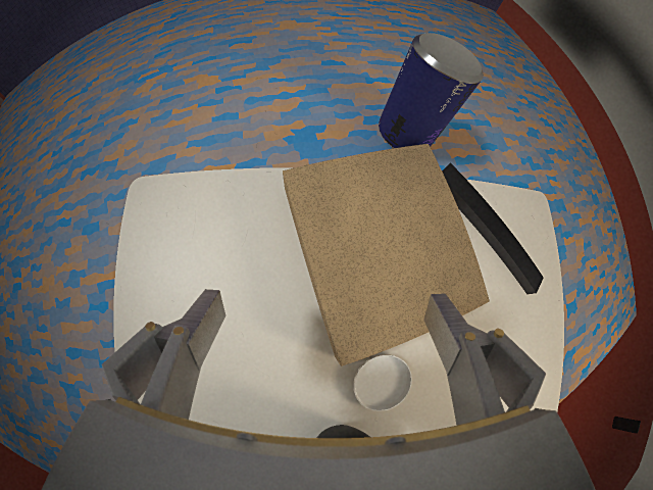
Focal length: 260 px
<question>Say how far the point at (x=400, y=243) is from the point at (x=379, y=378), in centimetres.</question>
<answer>Roughly 12 cm</answer>
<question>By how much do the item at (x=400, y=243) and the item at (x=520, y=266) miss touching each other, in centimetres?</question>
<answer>Roughly 1 cm</answer>
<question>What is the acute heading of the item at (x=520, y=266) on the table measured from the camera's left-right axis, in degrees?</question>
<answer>Roughly 46°</answer>
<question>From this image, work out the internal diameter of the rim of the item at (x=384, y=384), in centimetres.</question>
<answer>Roughly 5 cm</answer>
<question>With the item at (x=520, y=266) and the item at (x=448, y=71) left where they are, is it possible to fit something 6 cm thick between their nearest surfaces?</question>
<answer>No</answer>
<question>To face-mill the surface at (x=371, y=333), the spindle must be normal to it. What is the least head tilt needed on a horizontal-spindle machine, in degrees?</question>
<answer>Roughly 90°</answer>
